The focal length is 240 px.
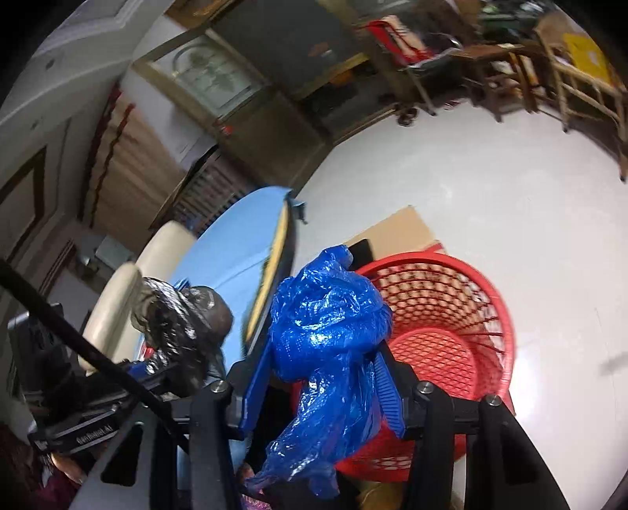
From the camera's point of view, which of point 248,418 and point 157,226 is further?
point 157,226

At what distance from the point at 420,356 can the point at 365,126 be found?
2441 millimetres

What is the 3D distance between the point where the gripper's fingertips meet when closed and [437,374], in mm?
225

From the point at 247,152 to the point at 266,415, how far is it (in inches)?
75.65

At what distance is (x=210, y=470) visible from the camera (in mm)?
42

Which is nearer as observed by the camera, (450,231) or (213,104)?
(450,231)

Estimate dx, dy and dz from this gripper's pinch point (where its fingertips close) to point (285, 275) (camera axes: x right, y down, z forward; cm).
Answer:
(-4.2, -3.7, 19.8)

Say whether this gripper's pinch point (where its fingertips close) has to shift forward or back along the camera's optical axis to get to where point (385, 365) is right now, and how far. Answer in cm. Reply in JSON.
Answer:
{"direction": "back", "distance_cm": 3.3}

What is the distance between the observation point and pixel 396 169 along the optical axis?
1.338m

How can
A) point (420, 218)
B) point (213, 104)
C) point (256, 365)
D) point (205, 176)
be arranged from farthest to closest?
1. point (205, 176)
2. point (213, 104)
3. point (420, 218)
4. point (256, 365)

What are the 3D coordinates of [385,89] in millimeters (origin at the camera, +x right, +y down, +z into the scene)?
(716, -1930, 1876)

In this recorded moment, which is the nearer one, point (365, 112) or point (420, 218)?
point (420, 218)

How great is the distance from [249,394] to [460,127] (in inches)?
69.50

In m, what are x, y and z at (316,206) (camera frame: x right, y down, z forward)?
(0.001, -0.497, 1.692)

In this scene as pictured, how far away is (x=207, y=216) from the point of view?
7.419 ft

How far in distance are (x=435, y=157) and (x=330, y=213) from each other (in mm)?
756

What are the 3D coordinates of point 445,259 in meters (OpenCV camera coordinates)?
(0.135, -0.017, 0.226)

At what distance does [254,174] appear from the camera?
1.821 metres

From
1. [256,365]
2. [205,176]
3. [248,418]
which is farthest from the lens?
[205,176]

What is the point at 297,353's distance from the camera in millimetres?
108

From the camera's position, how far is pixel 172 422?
6.1 centimetres

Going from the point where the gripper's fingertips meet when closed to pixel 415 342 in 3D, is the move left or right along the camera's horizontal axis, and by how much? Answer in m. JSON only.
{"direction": "right", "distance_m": 0.135}

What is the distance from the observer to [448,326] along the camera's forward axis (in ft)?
0.925

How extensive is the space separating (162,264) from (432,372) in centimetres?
115.6

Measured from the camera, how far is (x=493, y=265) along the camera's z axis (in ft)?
2.196

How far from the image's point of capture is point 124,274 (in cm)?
82.3

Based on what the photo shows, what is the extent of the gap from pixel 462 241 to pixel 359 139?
1.629 m
